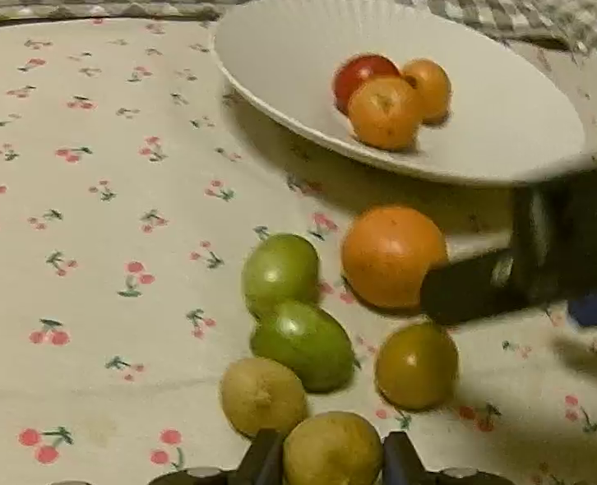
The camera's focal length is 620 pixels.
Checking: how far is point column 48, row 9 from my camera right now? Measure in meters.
about 0.372 m
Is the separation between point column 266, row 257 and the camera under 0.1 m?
no
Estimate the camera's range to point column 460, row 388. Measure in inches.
about 8.4 in
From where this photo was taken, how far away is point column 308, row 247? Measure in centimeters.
about 22.5 cm
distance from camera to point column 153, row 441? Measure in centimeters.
about 18.0 cm
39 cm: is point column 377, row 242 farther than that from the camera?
no
